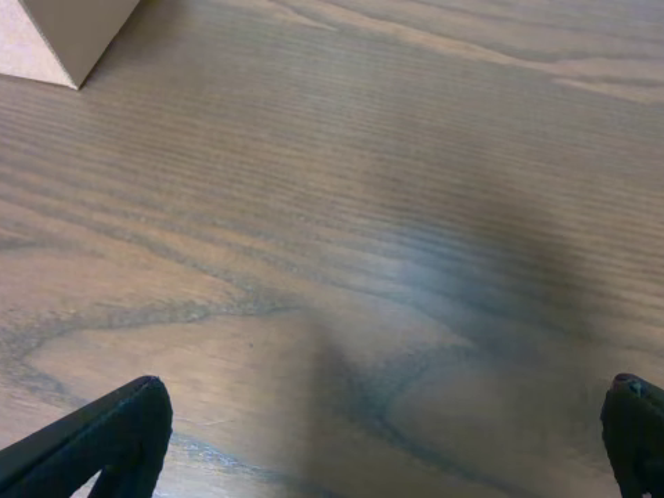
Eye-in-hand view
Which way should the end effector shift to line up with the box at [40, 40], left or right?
left

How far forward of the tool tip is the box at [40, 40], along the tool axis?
About 15.7 cm along the axis.

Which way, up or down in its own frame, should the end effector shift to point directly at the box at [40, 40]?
You'd move up.

